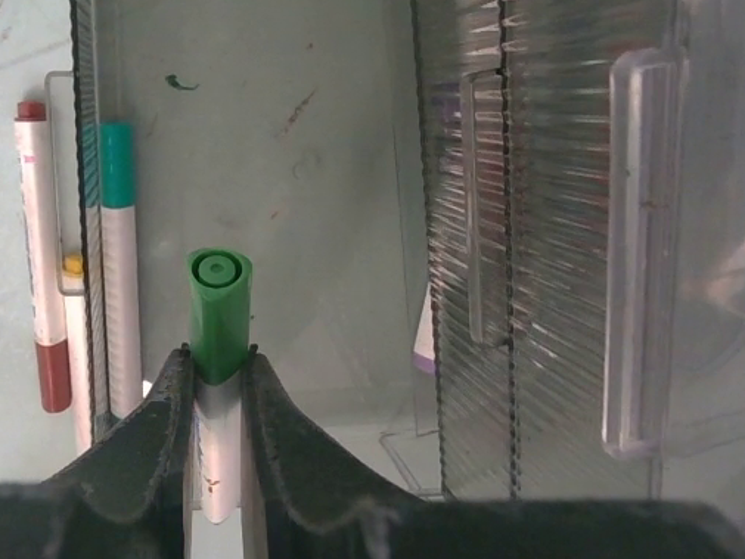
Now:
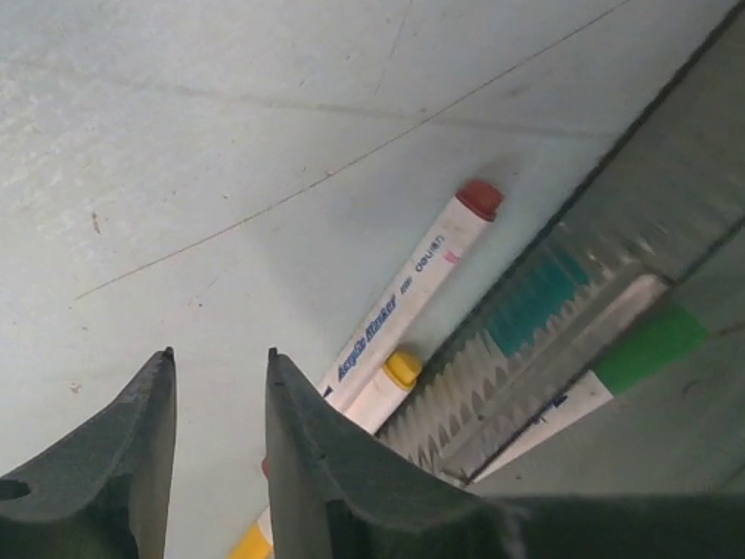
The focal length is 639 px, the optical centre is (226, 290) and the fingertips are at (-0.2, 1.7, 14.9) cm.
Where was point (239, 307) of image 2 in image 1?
out of view
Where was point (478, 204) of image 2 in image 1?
[26, 115]
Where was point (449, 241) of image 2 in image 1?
[21, 149]
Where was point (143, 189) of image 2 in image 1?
out of view
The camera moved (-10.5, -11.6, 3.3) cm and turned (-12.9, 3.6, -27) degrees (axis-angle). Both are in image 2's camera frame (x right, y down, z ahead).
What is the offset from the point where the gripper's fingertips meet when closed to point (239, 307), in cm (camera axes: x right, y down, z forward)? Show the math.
In image 1: out of view, so can't triangulate
Estimated depth ≈ 19.8 cm
Right of the camera = (x - centre x) · depth / focal length = (239 - 226) · 19.8 / 639 = 0.4 cm
Down from the camera = (y - centre y) · depth / focal length = (307 - 290) · 19.8 / 639 = 0.5 cm
From the fingertips = (right, down, depth) - fingertips = (0.4, 0.5, 19.8) - (-0.2, 1.7, 14.9) = (0.6, -1.2, 4.9) cm
Between the fingers? no
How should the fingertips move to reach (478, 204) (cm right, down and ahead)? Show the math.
In image 1: (26, 115)
Lens distortion: small
With the camera's turn undone = (26, 115) rotated by (12.9, -3.6, 27) degrees = (109, -148)
Parallax in x = 109 - 478 = -369 px
Pixels from centre = 109 - 226 = -117 px
Depth = (focal length · move right - pixels from centre · move ahead) / parallax = (639 · (-10.5) - (-117) · 3.3) / (-369) = (-6709.5 - (-386.1)) / (-369) = -6323.4 / (-369) = 17.1 cm
Right of the camera = (x - centre x) · depth / focal length = (478 - 226) · 17.1 / 639 = 6.7 cm
Down from the camera = (y - centre y) · depth / focal length = (204 - 290) · 17.1 / 639 = -2.3 cm
From the fingertips = (right, down, depth) - fingertips = (6.7, -2.3, 17.1) - (-0.2, 1.7, 14.9) = (6.9, -4.0, 2.2) cm
Between the fingers? no
